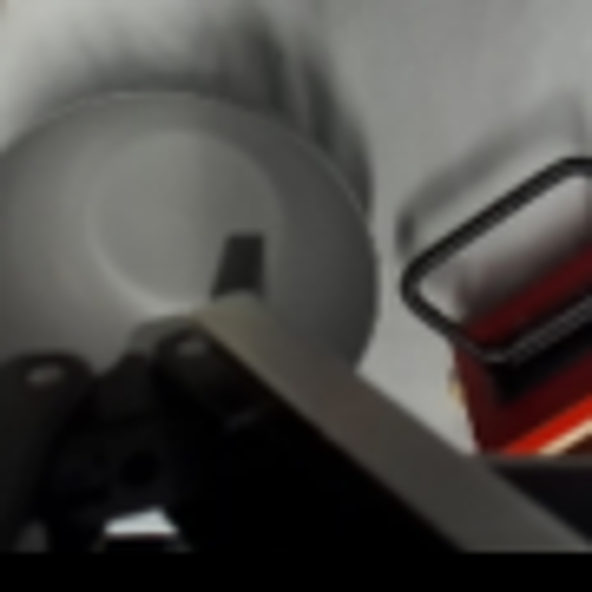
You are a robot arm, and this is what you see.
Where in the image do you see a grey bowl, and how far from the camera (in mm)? (x=154, y=226), 384 millimetres
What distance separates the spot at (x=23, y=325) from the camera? 398 millimetres.
